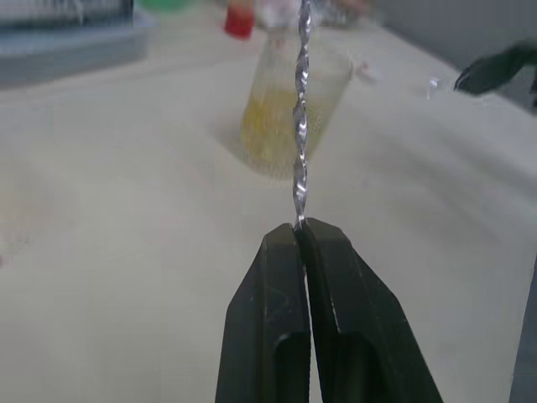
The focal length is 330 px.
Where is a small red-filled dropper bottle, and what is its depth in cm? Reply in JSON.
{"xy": [239, 21], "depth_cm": 44.1}
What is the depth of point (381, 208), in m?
0.306
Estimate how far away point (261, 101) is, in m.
0.240
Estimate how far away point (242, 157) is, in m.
0.301
